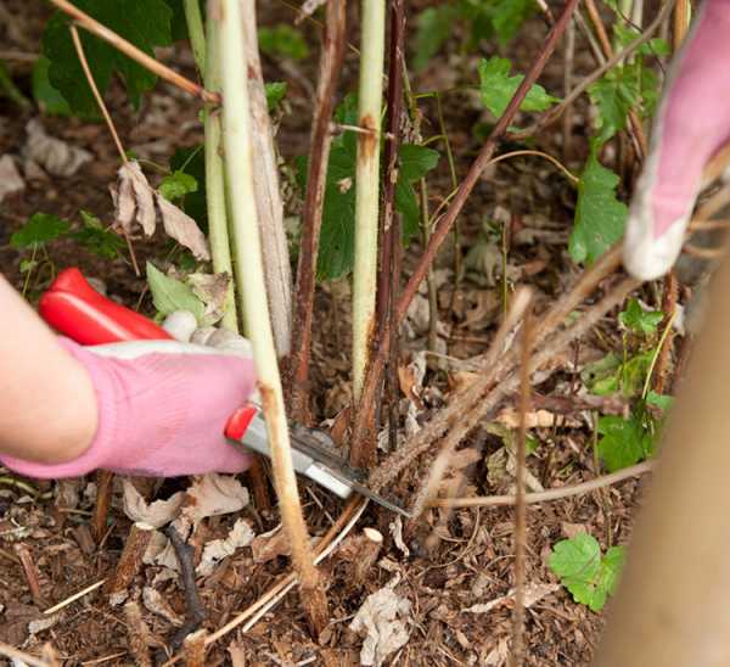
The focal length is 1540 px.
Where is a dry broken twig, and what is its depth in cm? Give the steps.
Pixel: (548, 493)
Edges: (433, 505), (652, 469)
Apparent span = √((652 - 433)² + (505 - 469)²) = 222 px
Physical span ≈ 11.3 cm
Depth = focal length · physical span / apparent span = 1540 · 11.3 / 222 = 78.4 cm
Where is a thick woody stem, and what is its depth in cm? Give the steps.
Pixel: (268, 192)
Edges: (248, 3), (285, 356)
Apparent span = √((285 - 248)² + (356 - 3)²) = 355 px
Physical span ≈ 17.8 cm
Depth = focal length · physical span / apparent span = 1540 · 17.8 / 355 = 77.2 cm
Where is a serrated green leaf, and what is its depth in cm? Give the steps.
Pixel: (596, 212)
Edges: (590, 263), (597, 143)
Apparent span = √((597 - 590)² + (263 - 143)²) = 120 px
Physical span ≈ 6.7 cm
Depth = focal length · physical span / apparent span = 1540 · 6.7 / 120 = 86.0 cm
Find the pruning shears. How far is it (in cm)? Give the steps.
Pixel: (240, 429)
Edges: (50, 286), (408, 516)
Apparent span = √((408 - 50)² + (516 - 286)²) = 426 px
Physical span ≈ 20.8 cm
Depth = focal length · physical span / apparent span = 1540 · 20.8 / 426 = 75.2 cm
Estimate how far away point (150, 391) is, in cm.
73.8
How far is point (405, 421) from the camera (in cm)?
86.4
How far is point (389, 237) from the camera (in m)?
0.779
